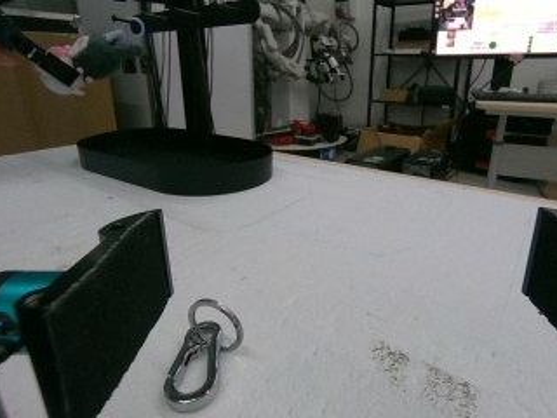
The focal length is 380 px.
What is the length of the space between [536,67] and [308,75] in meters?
1.621

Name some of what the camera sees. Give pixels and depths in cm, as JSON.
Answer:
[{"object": "silver carabiner clip", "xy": [199, 356], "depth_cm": 18.4}, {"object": "doll", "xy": [98, 51], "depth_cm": 51.1}]

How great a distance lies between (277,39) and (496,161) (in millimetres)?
2000

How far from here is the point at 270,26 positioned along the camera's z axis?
2.799 metres

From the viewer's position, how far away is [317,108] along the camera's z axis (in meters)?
3.556

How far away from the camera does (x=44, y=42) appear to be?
1814mm

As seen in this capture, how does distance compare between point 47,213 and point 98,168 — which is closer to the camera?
point 47,213

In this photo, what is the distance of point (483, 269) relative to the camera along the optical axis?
0.247 meters

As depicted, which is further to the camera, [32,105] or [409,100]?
[409,100]

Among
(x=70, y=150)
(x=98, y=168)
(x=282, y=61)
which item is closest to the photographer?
(x=98, y=168)

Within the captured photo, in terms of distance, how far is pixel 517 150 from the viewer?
156.5 cm

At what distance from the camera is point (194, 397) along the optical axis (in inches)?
6.22

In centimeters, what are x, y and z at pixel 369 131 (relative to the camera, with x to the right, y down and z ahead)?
(65.7, -55.4, 265.9)

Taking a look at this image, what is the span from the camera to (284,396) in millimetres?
160

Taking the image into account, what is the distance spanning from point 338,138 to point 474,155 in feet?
3.545

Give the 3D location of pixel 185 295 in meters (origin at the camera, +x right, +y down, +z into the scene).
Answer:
(-0.056, 0.052, 0.233)

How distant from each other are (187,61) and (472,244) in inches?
16.56

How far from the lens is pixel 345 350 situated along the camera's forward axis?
183 millimetres
